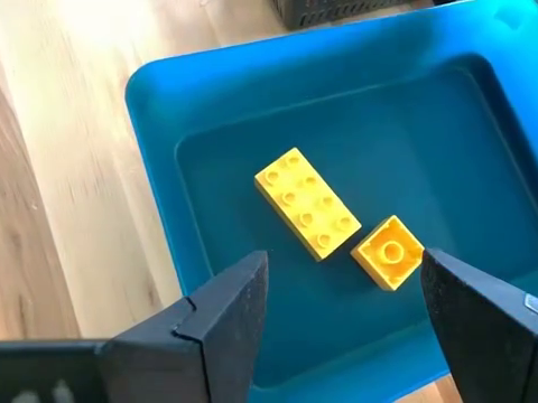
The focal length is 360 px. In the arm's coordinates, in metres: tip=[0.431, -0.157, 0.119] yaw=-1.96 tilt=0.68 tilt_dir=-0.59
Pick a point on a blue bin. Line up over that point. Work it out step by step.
Blue bin: pixel (509, 146)
Going straight down, the gripper lands at: (298, 291)
Gap right in the image: about 0.162 m
Gap up in the image: about 0.111 m
Image right, in the arm's axes = (cos(yaw), sin(yaw)) = (cos(-1.96), sin(-1.96)) = (-0.379, -0.925)
Image up, in the arm's axes = (-sin(yaw), cos(yaw)) = (0.925, -0.379)
Move = gap right * image right + gap up * image up = 0.162 * (-0.379, -0.925) + 0.111 * (0.925, -0.379) = (0.041, -0.192) m
Target = tip + move = (0.431, -0.157) + (0.041, -0.192) = (0.472, -0.349) m
Distance to move = sqrt(0.041^2 + (-0.192)^2) = 0.196 m
Lined up already (within 0.02 m)? 0.196 >= 0.02, so no
